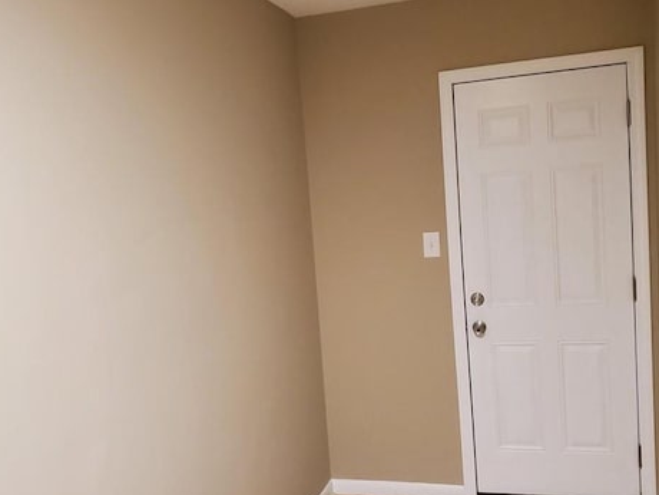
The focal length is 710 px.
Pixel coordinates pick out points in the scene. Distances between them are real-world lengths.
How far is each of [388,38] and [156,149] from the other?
5.14 ft

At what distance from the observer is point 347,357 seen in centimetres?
354

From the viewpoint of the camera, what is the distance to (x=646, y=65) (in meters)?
3.03

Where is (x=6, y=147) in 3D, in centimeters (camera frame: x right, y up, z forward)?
(-72, 22, 158)

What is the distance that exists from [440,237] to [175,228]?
1.48m

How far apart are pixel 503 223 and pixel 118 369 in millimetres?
1960

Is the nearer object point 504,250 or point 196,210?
point 196,210

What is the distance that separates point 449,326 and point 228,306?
48.7 inches

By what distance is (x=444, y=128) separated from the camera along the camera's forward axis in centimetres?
328

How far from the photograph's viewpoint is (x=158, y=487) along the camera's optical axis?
209 centimetres

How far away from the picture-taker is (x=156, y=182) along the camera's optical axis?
2.17 metres

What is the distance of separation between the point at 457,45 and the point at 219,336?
5.71ft

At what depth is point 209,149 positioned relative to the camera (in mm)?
2516

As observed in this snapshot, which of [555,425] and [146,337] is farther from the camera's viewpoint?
[555,425]

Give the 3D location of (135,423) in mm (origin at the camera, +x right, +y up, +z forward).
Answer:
(-551, -500, 1989)

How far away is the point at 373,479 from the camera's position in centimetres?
355

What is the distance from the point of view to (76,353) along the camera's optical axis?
5.79ft

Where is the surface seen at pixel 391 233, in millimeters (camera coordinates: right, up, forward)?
(300, 68, 3410)

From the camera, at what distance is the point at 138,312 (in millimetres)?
2028

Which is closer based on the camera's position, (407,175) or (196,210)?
(196,210)

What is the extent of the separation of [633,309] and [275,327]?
5.19 feet
